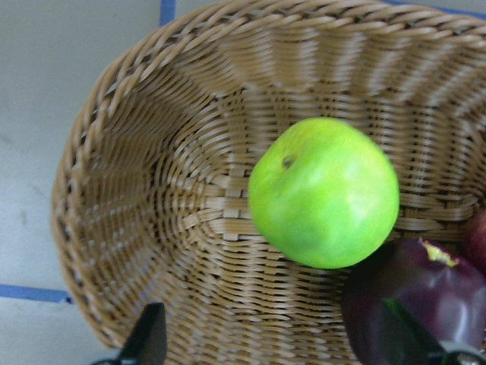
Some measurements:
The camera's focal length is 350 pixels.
claw alignment to the wicker basket at [136, 227] (cm) = left by 8.5, up by 1.9
the maroon apple at [426, 296] left or right of hand = right
forward gripper travel left to the maroon apple at [426, 296] (cm) = 3.1
the wicker basket at [136, 227] approach-axis distance ahead of gripper (cm) = 8.0
